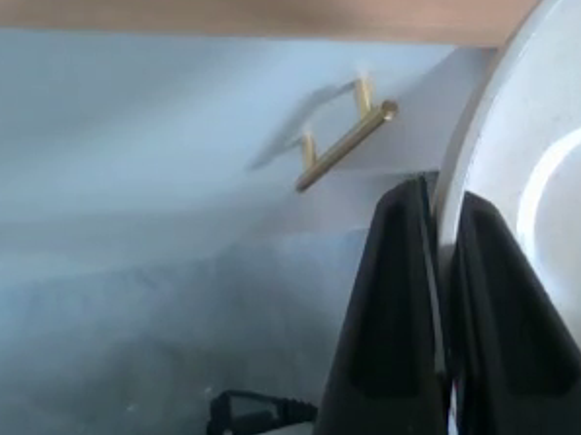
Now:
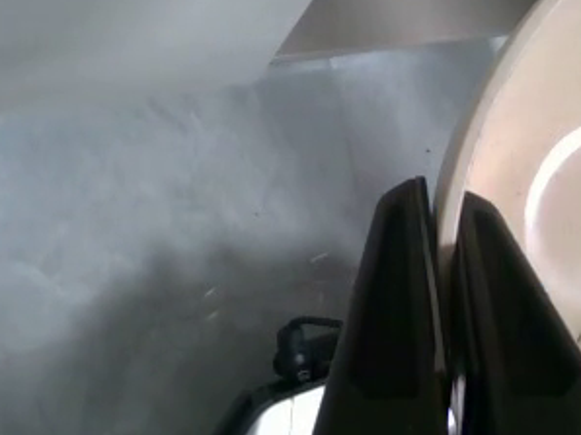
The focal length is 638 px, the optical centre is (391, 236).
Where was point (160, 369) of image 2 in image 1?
out of view
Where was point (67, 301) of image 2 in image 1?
[49, 425]
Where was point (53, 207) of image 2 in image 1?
[47, 350]
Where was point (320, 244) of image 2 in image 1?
[256, 382]
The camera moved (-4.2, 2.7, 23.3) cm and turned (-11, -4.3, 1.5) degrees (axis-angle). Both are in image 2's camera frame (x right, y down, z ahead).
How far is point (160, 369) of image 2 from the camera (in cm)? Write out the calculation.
Match in image 1: out of view, so can't triangulate
Depth by eye ≈ 69.6 cm
